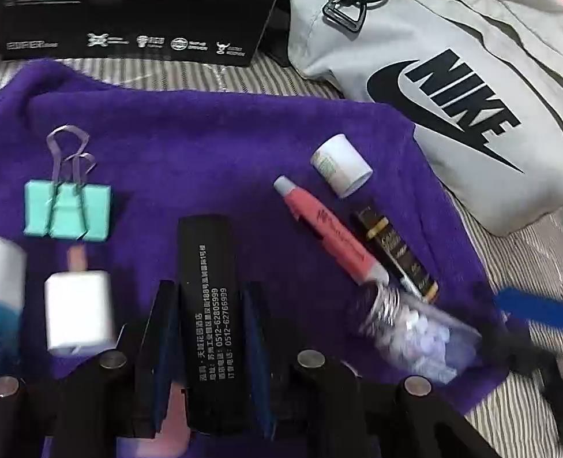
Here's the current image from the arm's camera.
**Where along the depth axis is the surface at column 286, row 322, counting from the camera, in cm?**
It's 10.0 centimetres away.

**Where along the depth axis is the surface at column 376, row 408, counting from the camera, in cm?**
It's 7.3 centimetres away.

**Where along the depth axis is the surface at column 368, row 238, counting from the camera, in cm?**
It's 21.8 centimetres away.

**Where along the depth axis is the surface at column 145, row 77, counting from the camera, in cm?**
It's 22.8 centimetres away.

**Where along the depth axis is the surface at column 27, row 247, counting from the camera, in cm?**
It's 13.7 centimetres away.

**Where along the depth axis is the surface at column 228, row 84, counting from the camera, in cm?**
It's 25.8 centimetres away.

